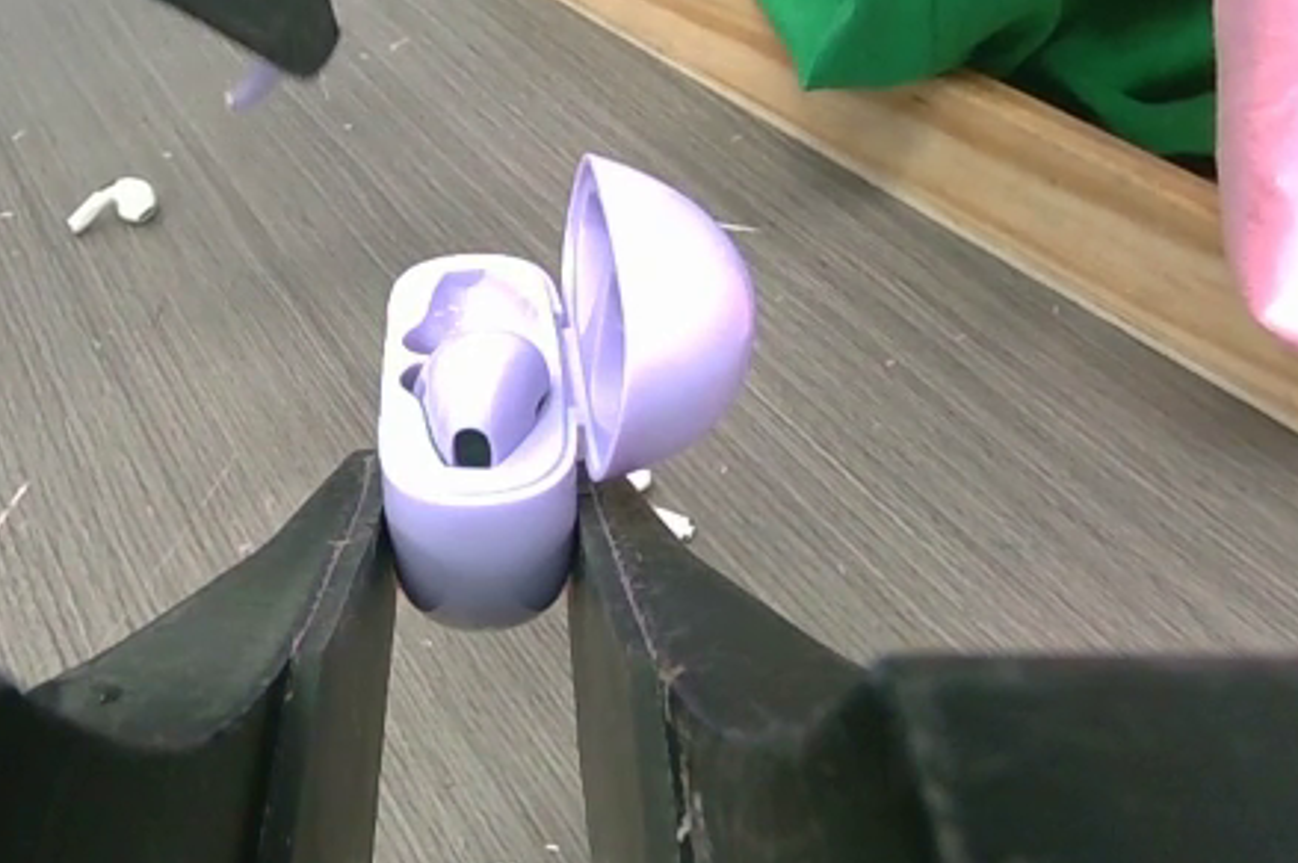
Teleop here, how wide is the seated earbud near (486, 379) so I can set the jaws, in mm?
12
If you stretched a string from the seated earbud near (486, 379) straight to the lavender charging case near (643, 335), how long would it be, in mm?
16
